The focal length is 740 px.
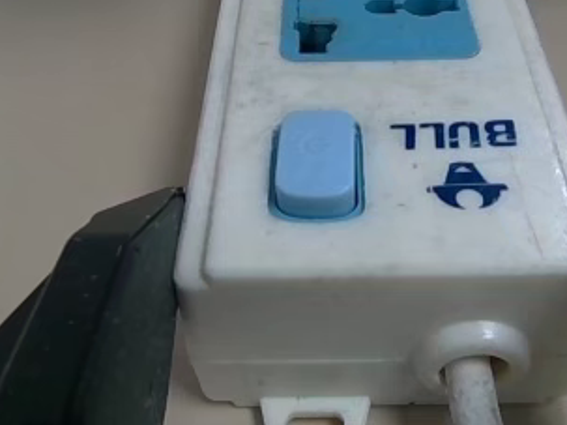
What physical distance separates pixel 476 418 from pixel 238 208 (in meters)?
0.04

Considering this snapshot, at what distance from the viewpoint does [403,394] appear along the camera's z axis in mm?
109

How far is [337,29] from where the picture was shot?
0.406 ft

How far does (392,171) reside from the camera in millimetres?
101

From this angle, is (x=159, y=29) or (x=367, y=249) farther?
(x=159, y=29)

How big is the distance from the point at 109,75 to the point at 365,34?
7.3 centimetres

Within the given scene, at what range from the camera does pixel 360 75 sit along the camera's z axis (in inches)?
4.52

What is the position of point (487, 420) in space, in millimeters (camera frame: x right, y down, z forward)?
(25, 26, 92)

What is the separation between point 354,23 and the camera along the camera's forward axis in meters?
0.12

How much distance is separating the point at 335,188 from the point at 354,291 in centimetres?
1.3

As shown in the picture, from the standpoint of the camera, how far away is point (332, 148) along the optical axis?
100mm

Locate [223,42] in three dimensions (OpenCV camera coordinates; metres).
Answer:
(-0.010, -0.029, 0.126)

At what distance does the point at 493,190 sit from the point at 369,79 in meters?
0.03

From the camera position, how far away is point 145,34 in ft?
0.60

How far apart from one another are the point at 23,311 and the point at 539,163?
6.8 cm

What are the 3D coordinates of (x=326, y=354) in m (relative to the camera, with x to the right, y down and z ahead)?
(0.006, 0.019, 0.103)

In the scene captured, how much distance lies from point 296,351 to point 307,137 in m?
0.03

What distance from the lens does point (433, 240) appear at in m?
0.09

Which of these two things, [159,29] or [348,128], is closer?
[348,128]

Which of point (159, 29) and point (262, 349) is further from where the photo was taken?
point (159, 29)

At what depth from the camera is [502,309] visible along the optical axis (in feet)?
0.31
